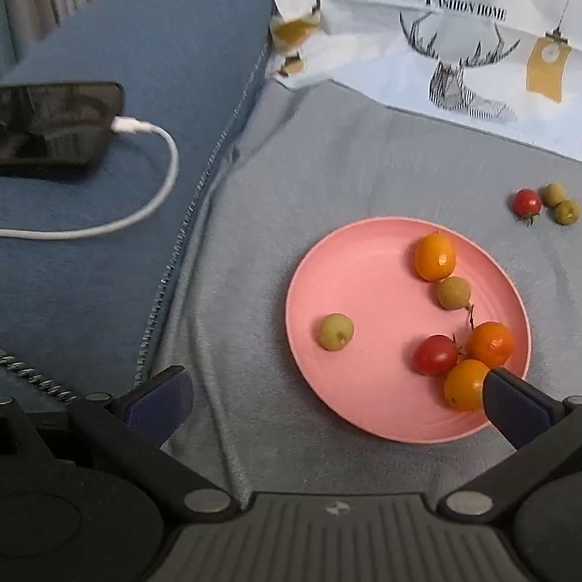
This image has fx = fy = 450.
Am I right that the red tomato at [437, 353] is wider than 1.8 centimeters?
Yes
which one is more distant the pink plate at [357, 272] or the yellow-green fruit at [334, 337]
The pink plate
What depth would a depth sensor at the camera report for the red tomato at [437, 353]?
Roughly 31.5 centimeters
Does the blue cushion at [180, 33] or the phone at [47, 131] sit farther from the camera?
The blue cushion
